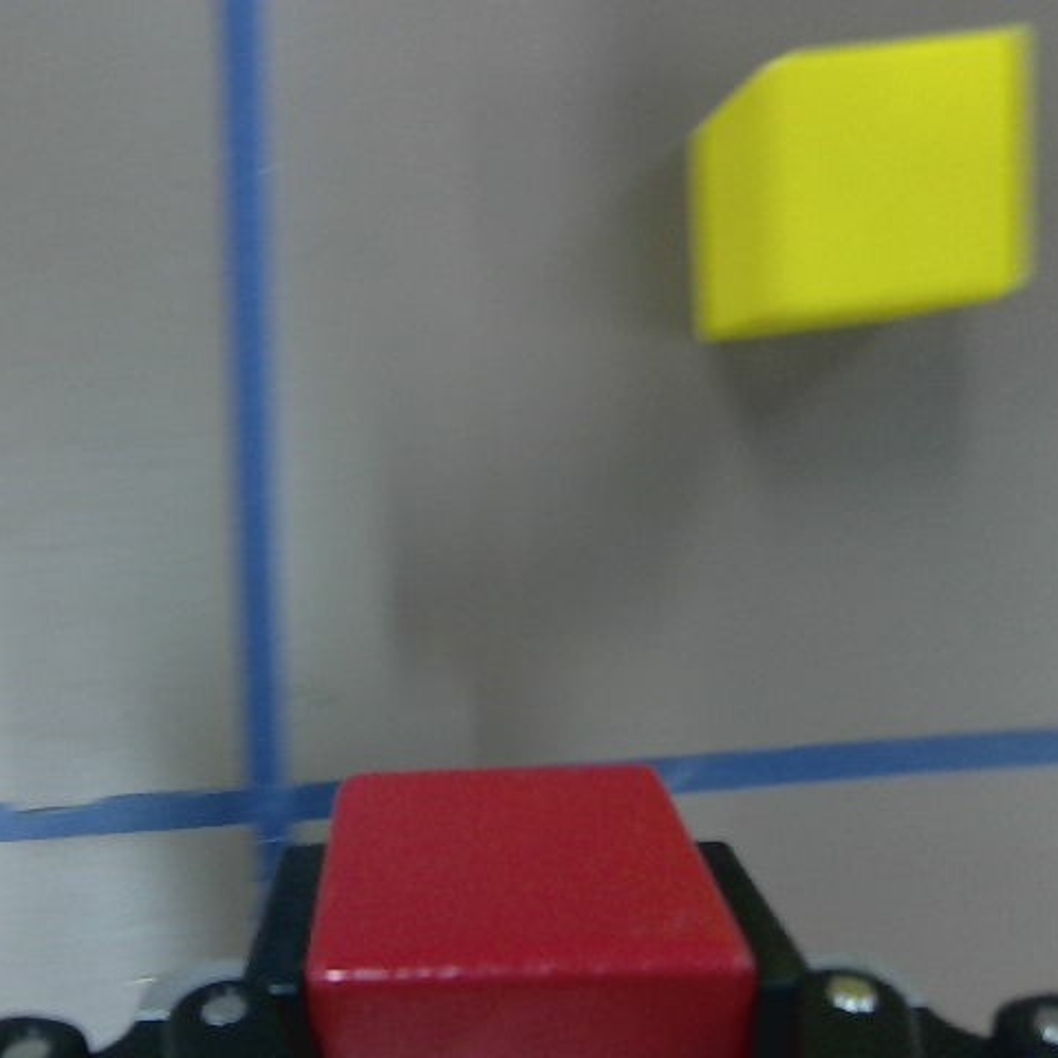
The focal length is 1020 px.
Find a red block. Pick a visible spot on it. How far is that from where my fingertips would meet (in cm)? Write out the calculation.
Where the fingertips would meet: at (501, 899), depth ≈ 16.0 cm
Red block: at (521, 913), depth ≈ 11.9 cm
Forward = object depth − fingertip depth = 11.9 − 16.0 = -4.1 cm
Right of the fingertips ≈ -0.1 cm
Down from the fingertips ≈ -1.3 cm
Total distance = √(forward² + right² + down²) = √((-4.1)² + (-0.1)² + (-1.3)²) = 4.3 cm
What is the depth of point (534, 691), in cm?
24.5
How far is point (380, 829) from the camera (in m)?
0.138
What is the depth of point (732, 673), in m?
0.246
